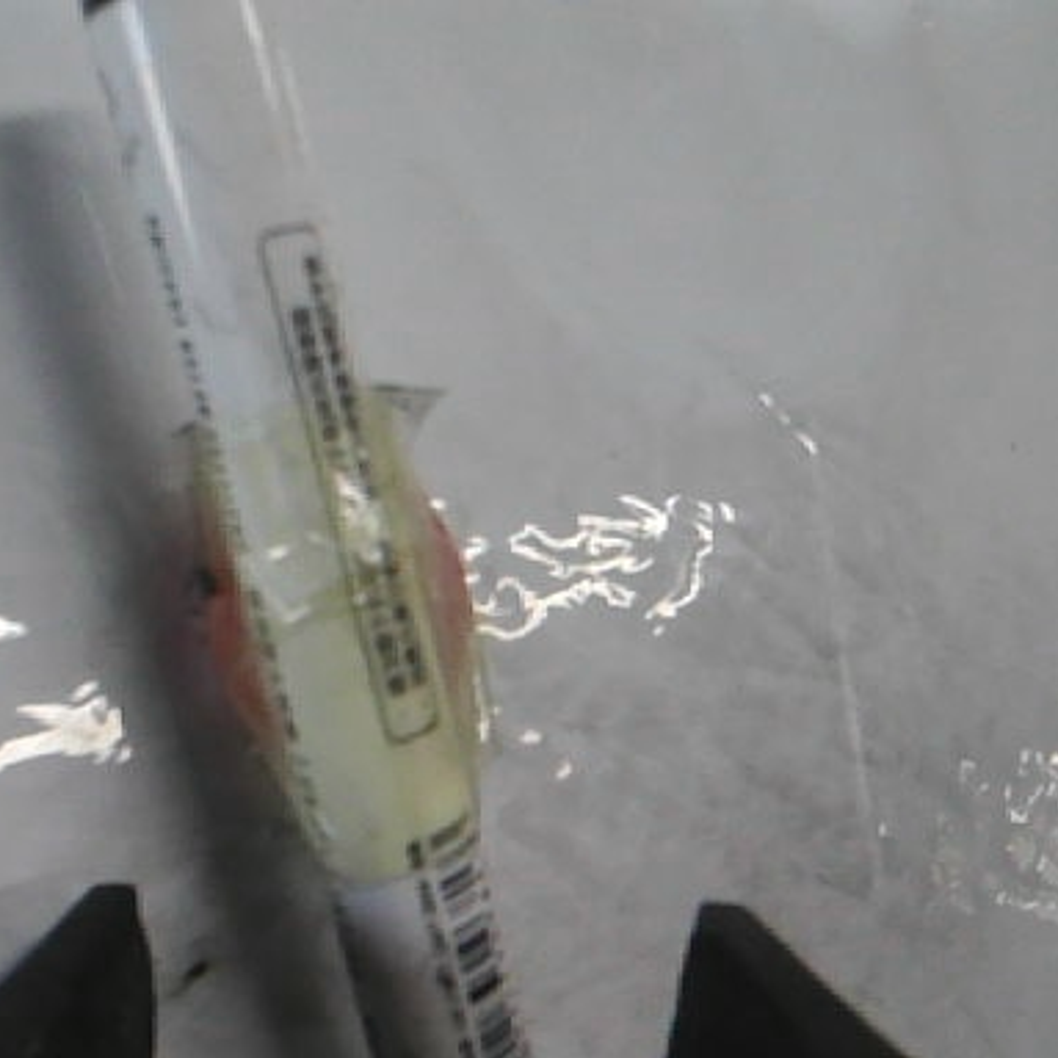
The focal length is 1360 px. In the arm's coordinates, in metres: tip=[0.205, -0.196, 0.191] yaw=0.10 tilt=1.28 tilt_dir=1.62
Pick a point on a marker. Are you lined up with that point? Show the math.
Marker: at (332, 639)
Spot straight below the gripper: (411, 995)
Error right in the picture ~ -0.012 m
Error up in the picture ~ 0.013 m
Picture right, in the arm's axes = (cos(yaw), sin(yaw)) = (cos(0.10), sin(0.10)) = (0.995, 0.100)
Picture up, in the arm's axes = (-sin(yaw), cos(yaw)) = (-0.100, 0.995)
Move = error right * picture right + error up * picture up = -0.012 * (0.995, 0.100) + 0.013 * (-0.100, 0.995) = (-0.013, 0.012) m
New position = tip + move = (0.205, -0.196) + (-0.013, 0.012) = (0.192, -0.184) m
Length of the move = sqrt((-0.013)**2 + 0.012**2) = 0.018 m
Lined up (within 0.02 m)? 0.018 < 0.02, so yes
